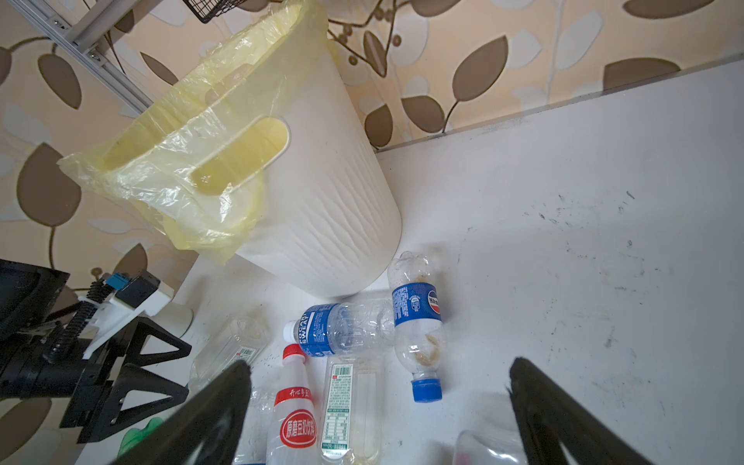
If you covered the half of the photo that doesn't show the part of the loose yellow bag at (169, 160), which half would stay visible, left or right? Left.
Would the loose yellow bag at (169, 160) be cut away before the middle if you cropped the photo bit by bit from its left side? Yes.
